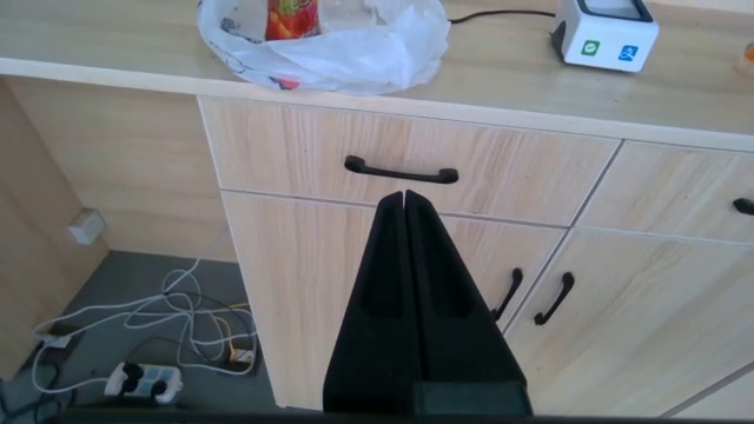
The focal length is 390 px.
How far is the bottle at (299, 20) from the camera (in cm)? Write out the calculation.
Real size ≈ 5.0 cm
Endpoints: (268, 20), (318, 20)
Apparent size = 318 - 268 = 50 px
Distance = focal length * real size / apparent size = 390 * 5.0 / 50 = 39.0 cm
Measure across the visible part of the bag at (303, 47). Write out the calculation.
Real size ≈ 21.4 cm
Endpoints: (211, 47), (447, 47)
Apparent size = 447 - 211 = 236 px
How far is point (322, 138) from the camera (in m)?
0.42
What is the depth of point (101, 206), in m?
1.21
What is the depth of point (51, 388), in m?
1.05
